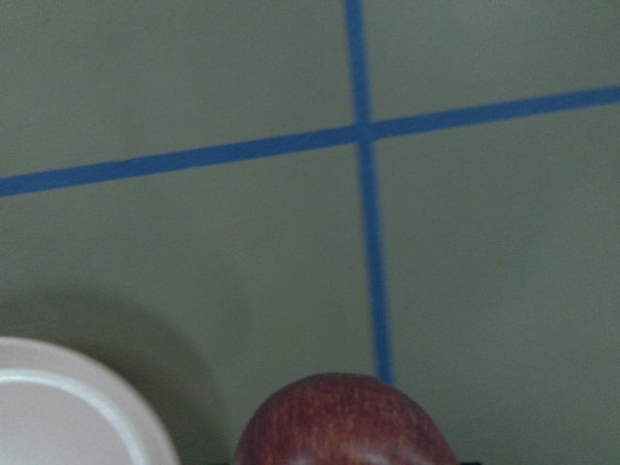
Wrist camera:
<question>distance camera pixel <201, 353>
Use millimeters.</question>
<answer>241 millimeters.</answer>
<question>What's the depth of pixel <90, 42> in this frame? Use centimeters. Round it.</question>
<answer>About 23 centimeters.</answer>
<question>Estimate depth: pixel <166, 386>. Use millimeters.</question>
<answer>Approximately 238 millimeters.</answer>
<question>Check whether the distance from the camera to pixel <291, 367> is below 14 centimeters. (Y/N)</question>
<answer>N</answer>
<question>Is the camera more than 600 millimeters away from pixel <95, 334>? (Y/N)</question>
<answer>N</answer>
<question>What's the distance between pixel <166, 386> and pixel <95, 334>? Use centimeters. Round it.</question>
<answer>They're about 5 centimeters apart.</answer>
